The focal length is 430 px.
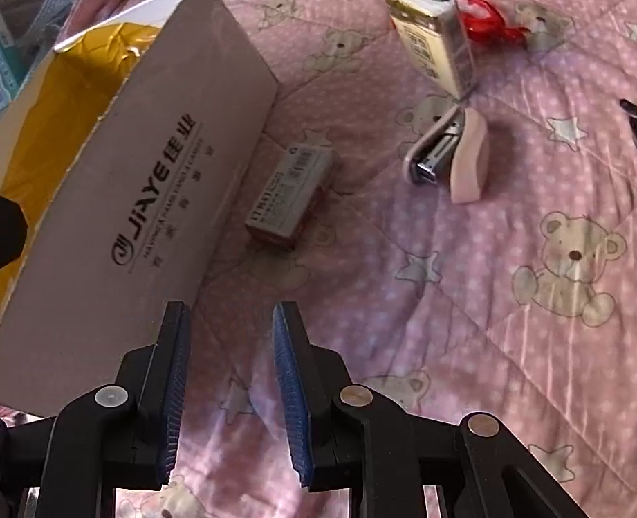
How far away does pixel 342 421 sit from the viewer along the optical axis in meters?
0.082

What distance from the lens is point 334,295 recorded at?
0.802ft

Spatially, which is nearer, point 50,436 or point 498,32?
point 50,436

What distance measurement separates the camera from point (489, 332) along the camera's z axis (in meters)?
0.204

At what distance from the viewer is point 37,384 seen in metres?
0.183

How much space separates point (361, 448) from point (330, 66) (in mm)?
325

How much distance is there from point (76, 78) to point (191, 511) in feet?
1.424

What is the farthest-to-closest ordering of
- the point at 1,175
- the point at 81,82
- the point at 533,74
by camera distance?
the point at 81,82
the point at 1,175
the point at 533,74

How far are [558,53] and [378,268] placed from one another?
204 mm

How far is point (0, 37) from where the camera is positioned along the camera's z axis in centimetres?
58.1

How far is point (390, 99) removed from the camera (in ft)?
0.964

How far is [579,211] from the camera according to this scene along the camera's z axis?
20.6 centimetres

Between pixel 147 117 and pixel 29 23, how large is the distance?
28.15 inches

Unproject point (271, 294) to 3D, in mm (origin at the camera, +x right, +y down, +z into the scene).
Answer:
(-28, 22, 259)

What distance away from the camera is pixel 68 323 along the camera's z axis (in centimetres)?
19.8

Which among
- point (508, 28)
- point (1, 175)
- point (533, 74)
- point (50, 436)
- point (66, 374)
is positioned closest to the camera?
point (50, 436)

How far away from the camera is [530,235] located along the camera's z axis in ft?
0.701

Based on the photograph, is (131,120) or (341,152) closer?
(131,120)

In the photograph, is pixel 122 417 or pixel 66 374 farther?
pixel 66 374

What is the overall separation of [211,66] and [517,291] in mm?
242

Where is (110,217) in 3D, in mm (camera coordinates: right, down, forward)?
(-114, -22, 214)

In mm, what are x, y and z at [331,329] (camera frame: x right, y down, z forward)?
(8, 39, 235)

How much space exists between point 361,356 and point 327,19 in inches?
12.42
